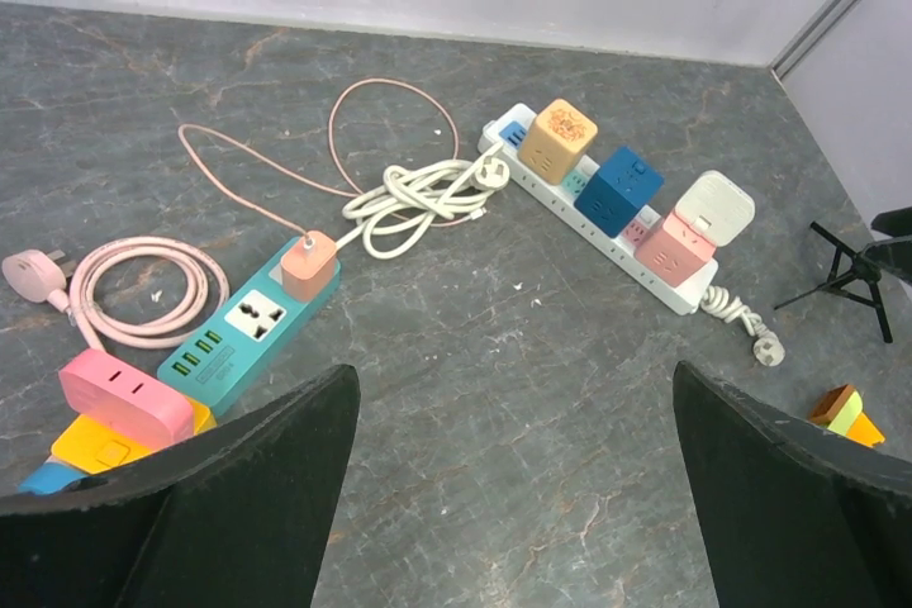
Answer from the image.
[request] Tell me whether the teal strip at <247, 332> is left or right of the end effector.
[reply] Left
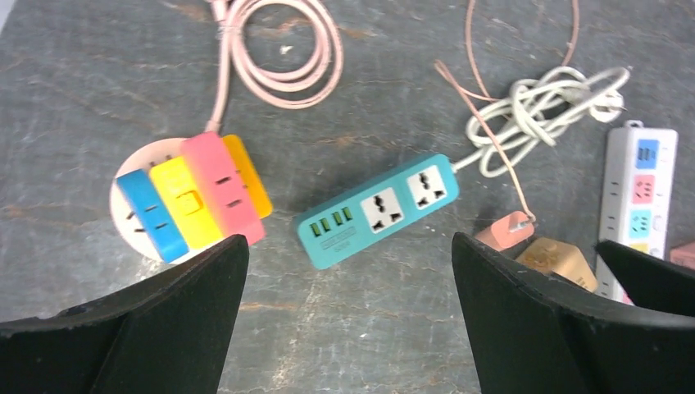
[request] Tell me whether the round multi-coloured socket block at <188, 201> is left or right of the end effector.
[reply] Left
